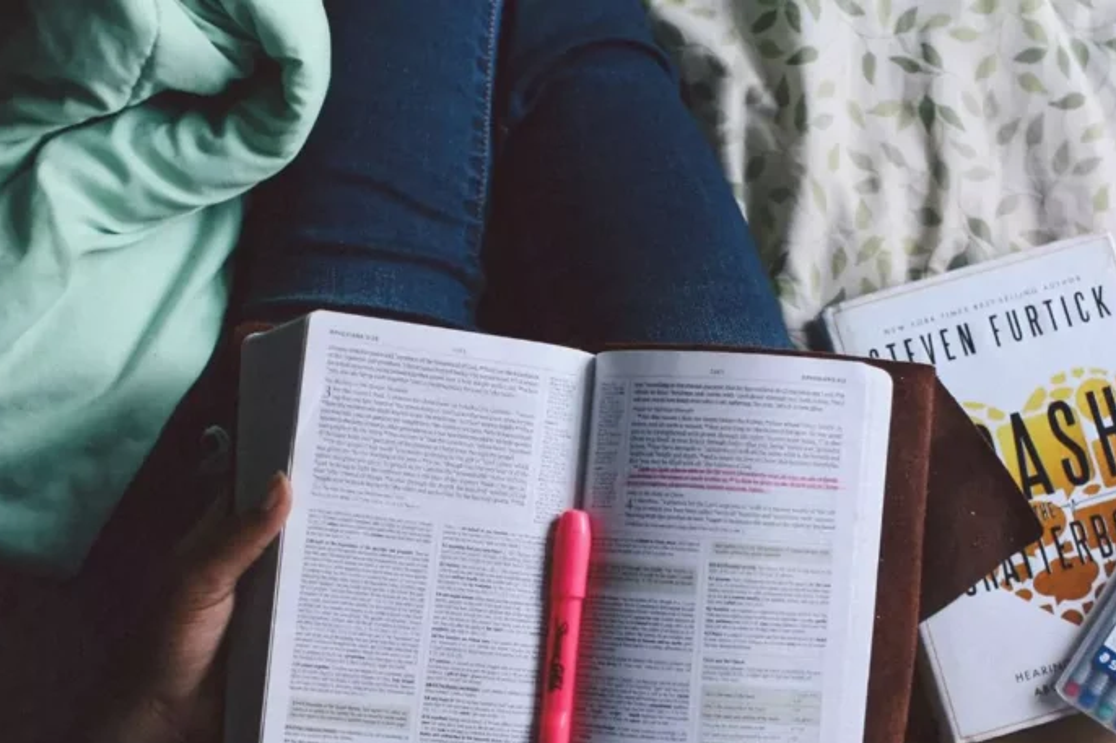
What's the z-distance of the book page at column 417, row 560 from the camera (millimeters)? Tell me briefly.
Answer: Estimated at 723 millimetres.
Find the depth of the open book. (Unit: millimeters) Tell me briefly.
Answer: About 727 millimetres.
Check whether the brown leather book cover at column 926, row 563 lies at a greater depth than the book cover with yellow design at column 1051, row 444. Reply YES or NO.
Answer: NO
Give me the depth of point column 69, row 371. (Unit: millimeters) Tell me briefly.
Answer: It's roughly 744 millimetres from the lens.
